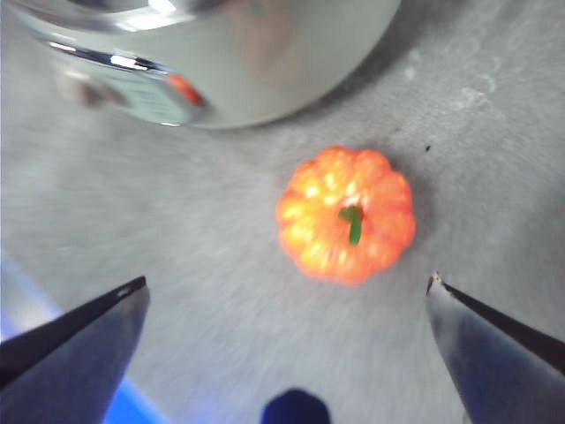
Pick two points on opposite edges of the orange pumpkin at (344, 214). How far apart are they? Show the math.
True size ≈ 7.7 cm
Edge pixels: (299, 167), (391, 263)
Apparent size = √((391 − 299)² + (263 − 167)²) = 133 px
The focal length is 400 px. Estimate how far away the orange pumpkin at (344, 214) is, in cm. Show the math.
Depth = focal length × true size ÷ apparent size = 400 × 7.7 ÷ 133 = 23.2 cm
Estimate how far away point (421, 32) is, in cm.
28.3
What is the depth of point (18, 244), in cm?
32.3
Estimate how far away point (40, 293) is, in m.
0.311
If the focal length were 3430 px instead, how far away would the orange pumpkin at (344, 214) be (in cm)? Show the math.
Depth = focal length × true size ÷ apparent size = 3430 × 7.7 ÷ 133 = 198.6 cm
